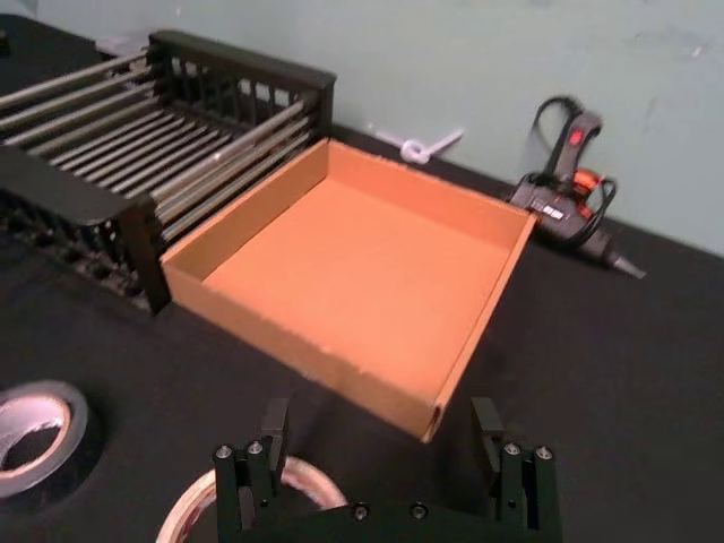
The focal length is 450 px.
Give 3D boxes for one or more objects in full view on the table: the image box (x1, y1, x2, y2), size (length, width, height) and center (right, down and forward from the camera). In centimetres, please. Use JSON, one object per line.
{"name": "orange cardboard box", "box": [163, 140, 534, 441], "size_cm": [20.2, 20.0, 3.7], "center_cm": [0.1, -1.1, 33.1]}

